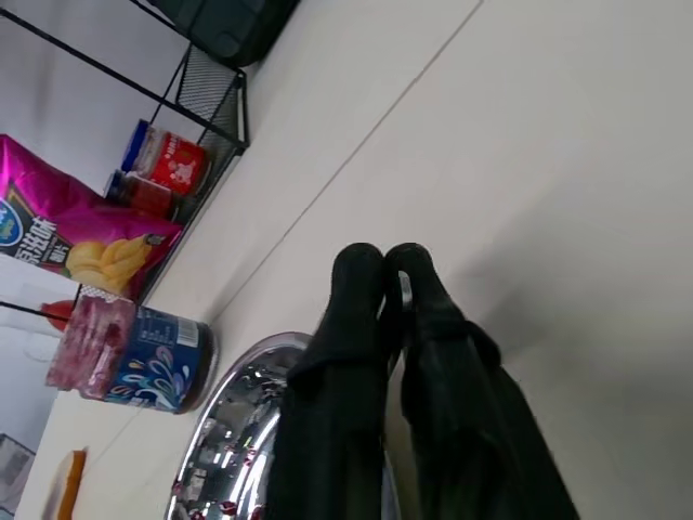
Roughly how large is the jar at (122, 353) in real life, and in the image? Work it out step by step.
True size ≈ 8.5 cm
Endpoints: (63, 335), (208, 380)
Size in the image = √((208 - 63)² + (380 - 335)²) = 152 px
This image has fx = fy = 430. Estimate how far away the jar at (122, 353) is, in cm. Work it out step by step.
Depth = focal length · true size / size in the image = 430 · 8.5 / 152 = 24.0 cm
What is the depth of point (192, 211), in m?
0.475
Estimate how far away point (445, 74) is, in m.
0.187
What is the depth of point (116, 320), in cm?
24.6
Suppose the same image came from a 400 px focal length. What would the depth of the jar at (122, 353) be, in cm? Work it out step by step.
Depth = focal length · true size / size in the image = 400 · 8.5 / 152 = 22.4 cm
